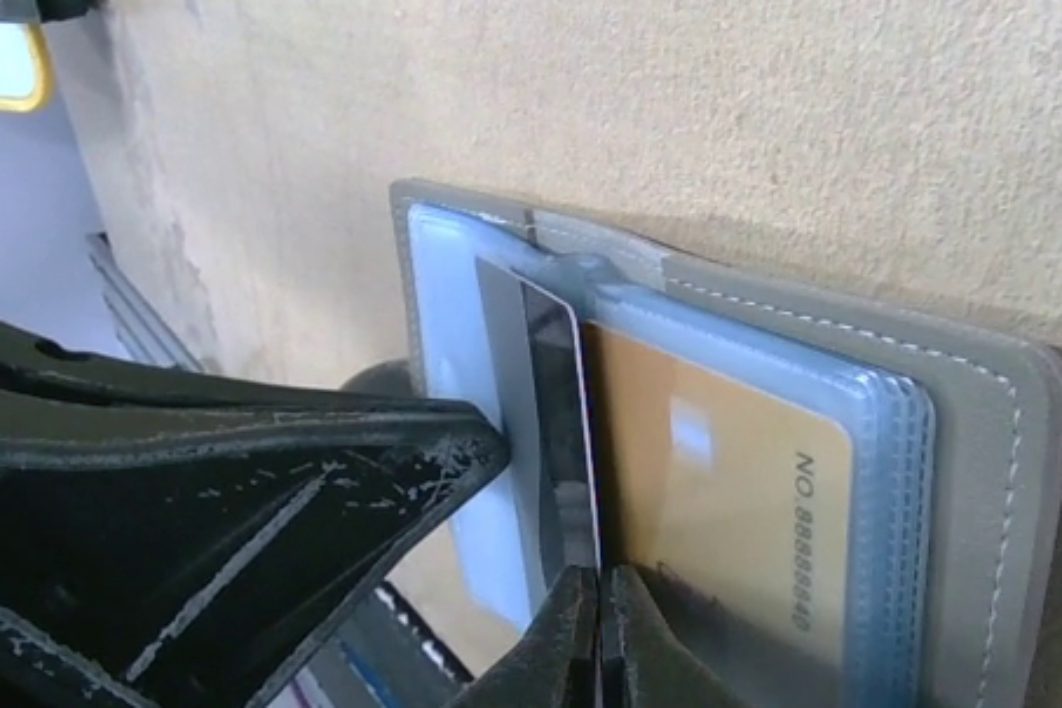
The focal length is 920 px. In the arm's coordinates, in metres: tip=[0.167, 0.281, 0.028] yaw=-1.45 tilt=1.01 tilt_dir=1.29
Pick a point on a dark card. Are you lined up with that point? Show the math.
Dark card: pixel (554, 416)
Spot straight below the gripper: (688, 546)
Error right in the image ≈ -0.022 m
Error up in the image ≈ 0.020 m
Image right, in the arm's axes = (cos(yaw), sin(yaw)) = (cos(-1.45), sin(-1.45)) = (0.121, -0.993)
Image up, in the arm's axes = (-sin(yaw), cos(yaw)) = (0.993, 0.121)
Move = error right × image right + error up × image up = -0.022 × (0.121, -0.993) + 0.020 × (0.993, 0.121) = (0.017, 0.024) m
Target = tip + move = (0.167, 0.281) + (0.017, 0.024) = (0.184, 0.305) m
Length of the move = √(0.017² + 0.024²) = 0.029 m
Lined up (within 0.02 m)? 0.029 ≥ 0.02, so no
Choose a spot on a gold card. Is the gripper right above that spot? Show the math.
Gold card: pixel (746, 521)
Spot straight below the gripper: (688, 546)
Error right in the image ≈ 0.026 m
Error up in the image ≈ 0.025 m
Image right, in the arm's axes = (cos(yaw), sin(yaw)) = (cos(-1.45), sin(-1.45)) = (0.121, -0.993)
Image up, in the arm's axes = (-sin(yaw), cos(yaw)) = (0.993, 0.121)
Move = error right × image right + error up × image up = 0.026 × (0.121, -0.993) + 0.025 × (0.993, 0.121) = (0.028, -0.023) m
Target = tip + move = (0.167, 0.281) + (0.028, -0.023) = (0.195, 0.258) m
Length of the move = √(0.028² + (-0.023)²) = 0.036 m
Lined up (within 0.02 m)? 0.036 ≥ 0.02, so no
